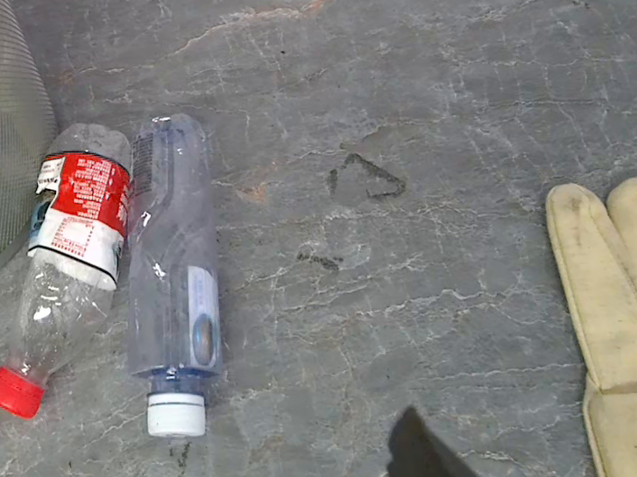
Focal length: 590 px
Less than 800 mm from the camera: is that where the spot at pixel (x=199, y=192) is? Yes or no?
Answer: yes
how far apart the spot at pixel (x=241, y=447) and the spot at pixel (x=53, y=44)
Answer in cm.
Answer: 32.4 cm
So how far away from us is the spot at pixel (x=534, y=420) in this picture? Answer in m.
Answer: 0.395 m
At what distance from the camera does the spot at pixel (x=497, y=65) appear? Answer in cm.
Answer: 47.2 cm
